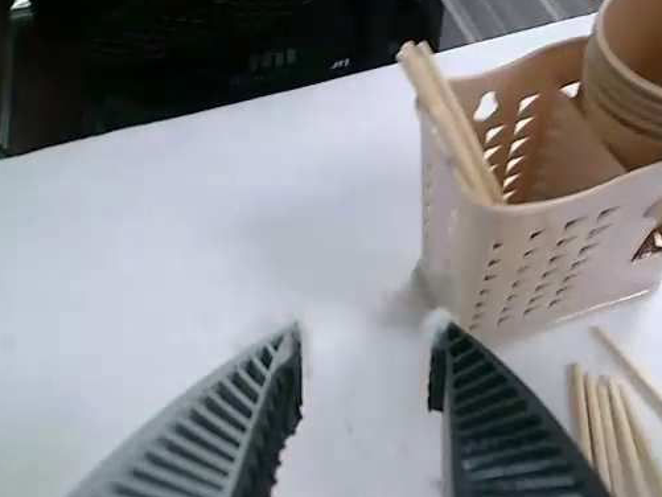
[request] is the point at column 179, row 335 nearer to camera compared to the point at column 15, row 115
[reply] Yes
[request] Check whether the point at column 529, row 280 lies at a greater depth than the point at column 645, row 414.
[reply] No
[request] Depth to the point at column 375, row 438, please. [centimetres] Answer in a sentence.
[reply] In this image, the depth of the point at column 375, row 438 is roughly 33.2cm.
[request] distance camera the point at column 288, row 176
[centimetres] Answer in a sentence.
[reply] The camera sees the point at column 288, row 176 at a depth of 43.0cm.
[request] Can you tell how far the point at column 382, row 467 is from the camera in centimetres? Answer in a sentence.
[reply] The point at column 382, row 467 is at a depth of 32.4cm.
